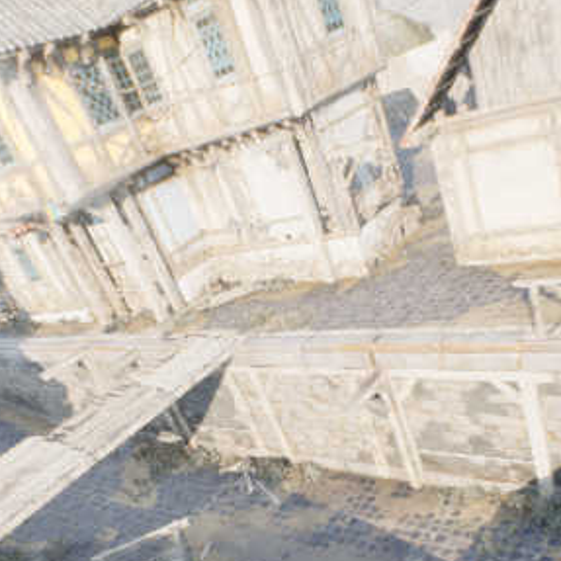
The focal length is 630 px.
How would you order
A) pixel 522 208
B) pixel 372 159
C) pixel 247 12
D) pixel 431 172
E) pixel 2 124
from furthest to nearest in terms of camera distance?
pixel 431 172, pixel 372 159, pixel 2 124, pixel 247 12, pixel 522 208

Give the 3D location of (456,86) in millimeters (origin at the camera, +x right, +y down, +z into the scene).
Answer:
(3347, -3452, 12611)

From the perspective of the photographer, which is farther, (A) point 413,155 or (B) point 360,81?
(A) point 413,155

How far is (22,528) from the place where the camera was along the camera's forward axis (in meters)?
17.0

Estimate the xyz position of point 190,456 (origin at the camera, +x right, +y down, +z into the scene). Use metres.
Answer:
(-2.50, 4.99, 17.07)

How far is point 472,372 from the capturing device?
1067 cm

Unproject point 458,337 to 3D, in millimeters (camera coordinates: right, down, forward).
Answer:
(3176, 1055, 10961)

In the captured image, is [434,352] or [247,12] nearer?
[434,352]

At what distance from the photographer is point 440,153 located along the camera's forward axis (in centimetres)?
1343

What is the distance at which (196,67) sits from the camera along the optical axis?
15624mm

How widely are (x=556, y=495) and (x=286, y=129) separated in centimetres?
979

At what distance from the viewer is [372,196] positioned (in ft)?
55.0

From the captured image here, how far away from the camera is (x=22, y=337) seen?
22.7 metres

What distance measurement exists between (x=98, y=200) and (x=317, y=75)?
6.12 m

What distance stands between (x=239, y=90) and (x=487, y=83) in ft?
18.2

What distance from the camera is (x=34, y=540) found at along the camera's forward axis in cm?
1619

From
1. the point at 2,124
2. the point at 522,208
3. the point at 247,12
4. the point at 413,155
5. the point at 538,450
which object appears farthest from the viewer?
the point at 413,155

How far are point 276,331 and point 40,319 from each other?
12.2m

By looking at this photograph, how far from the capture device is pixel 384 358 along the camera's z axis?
1176cm

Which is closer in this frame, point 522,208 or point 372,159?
point 522,208

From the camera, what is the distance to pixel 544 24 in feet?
37.1

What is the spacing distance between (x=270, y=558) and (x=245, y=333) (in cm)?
515

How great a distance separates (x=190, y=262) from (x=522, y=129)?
31.8 feet
